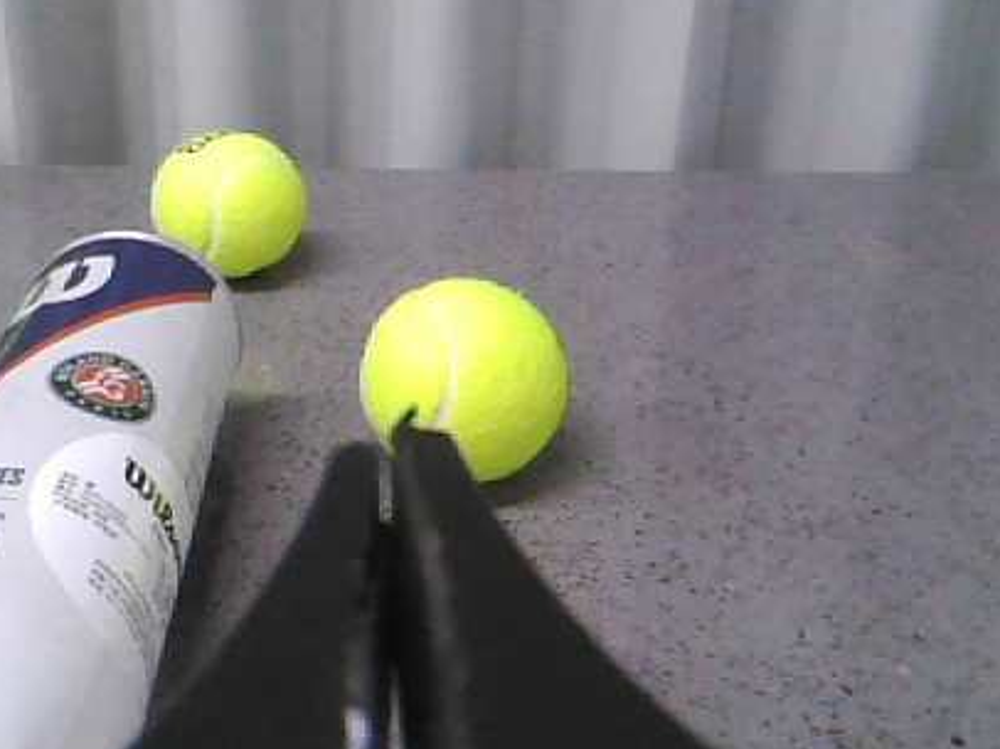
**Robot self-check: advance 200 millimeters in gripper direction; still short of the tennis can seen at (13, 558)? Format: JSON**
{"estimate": false}

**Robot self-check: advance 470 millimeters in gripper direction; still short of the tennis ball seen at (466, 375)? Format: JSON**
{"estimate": false}

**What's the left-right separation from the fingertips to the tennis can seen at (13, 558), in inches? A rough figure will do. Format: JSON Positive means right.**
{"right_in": -3}

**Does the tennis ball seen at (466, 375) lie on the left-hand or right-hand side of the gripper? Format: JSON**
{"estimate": "right"}

